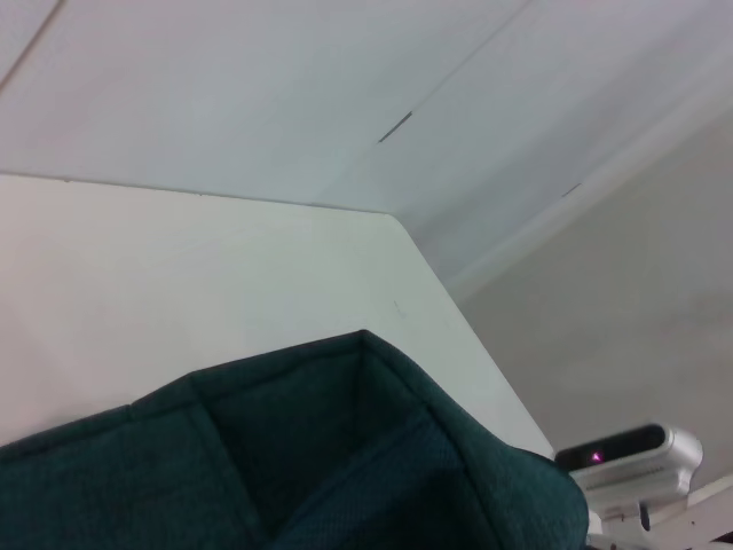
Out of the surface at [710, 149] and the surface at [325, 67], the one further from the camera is the surface at [710, 149].
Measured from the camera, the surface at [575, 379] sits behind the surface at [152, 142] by 1.05m.
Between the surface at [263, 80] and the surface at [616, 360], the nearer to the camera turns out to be the surface at [263, 80].
